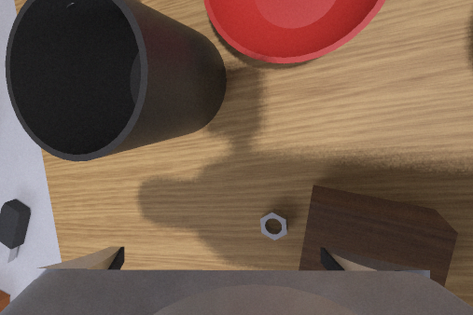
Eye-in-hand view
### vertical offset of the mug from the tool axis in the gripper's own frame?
up: 10 centimeters

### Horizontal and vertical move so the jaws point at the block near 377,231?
right: 8 centimeters, then up: 1 centimeter

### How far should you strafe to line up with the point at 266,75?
right: 3 centimeters

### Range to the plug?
29 centimeters

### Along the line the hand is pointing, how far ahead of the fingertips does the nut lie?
6 centimeters

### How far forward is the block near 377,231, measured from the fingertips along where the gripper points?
1 centimeter

